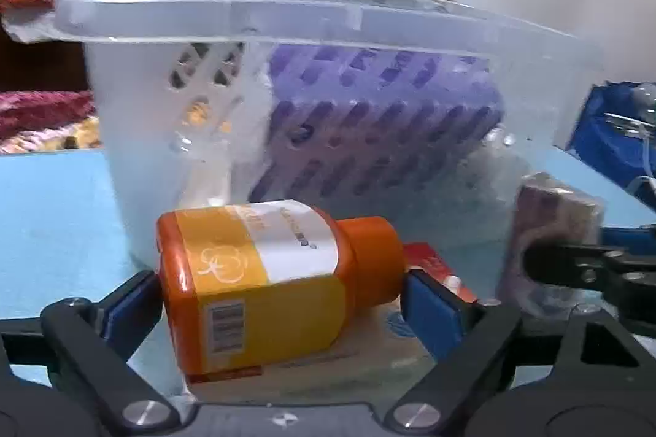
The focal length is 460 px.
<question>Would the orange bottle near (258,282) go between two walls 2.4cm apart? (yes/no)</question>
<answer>No</answer>
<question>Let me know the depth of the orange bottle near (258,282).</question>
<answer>0.123m</answer>
